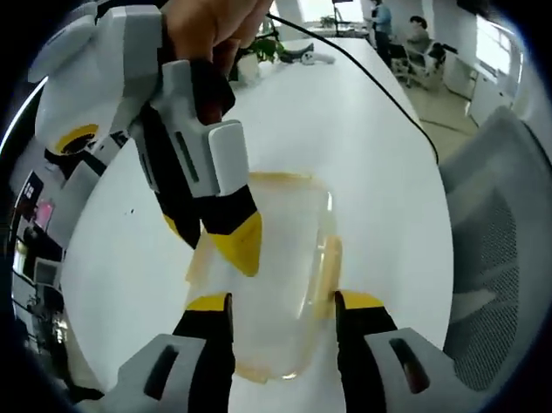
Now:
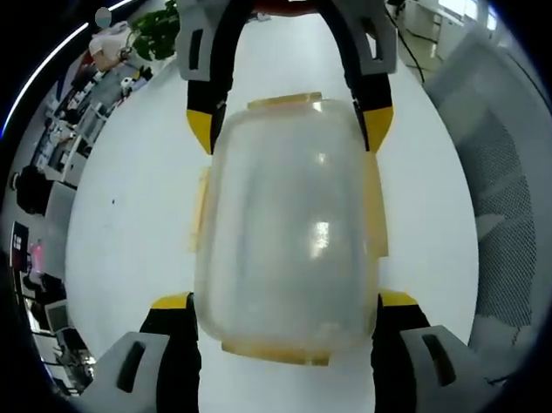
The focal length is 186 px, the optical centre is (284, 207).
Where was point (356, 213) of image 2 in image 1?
[323, 302]
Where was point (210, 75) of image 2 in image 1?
moved
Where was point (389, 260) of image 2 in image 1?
hidden
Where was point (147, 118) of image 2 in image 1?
hidden
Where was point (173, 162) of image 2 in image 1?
hidden
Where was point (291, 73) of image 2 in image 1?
[314, 139]
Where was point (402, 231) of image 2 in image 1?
hidden
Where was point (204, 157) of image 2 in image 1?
hidden
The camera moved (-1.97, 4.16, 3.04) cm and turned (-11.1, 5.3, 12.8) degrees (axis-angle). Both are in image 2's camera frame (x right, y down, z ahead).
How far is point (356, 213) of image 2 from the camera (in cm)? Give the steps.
In image 1: (323, 302)
Lens distortion: too large to triangulate
Depth by eye ≈ 13.3 cm
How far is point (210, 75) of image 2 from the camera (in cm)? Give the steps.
In image 1: it moved, so can't triangulate
Depth by eye ≈ 8.7 cm
